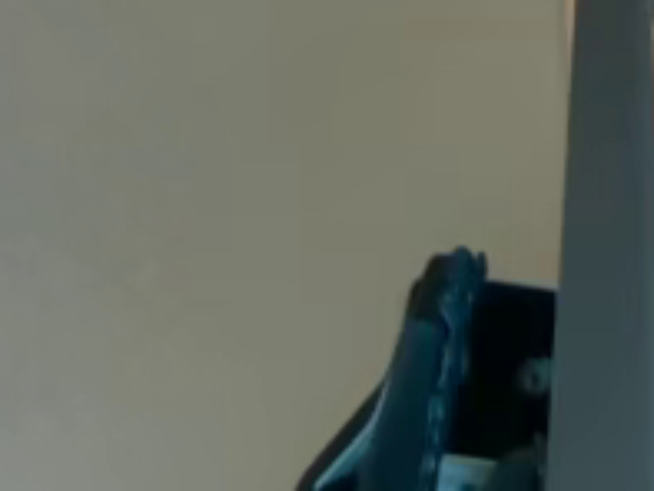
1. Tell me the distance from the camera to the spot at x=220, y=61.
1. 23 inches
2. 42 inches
1. 23 inches
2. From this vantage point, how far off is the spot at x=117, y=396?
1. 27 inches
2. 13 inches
1. 27 inches
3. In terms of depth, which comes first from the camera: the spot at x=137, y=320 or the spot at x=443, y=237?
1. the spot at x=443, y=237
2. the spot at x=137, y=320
2. the spot at x=137, y=320
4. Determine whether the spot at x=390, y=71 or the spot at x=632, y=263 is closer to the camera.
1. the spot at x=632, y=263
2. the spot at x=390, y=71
1. the spot at x=632, y=263
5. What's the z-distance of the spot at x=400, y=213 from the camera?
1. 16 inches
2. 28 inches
2. 28 inches
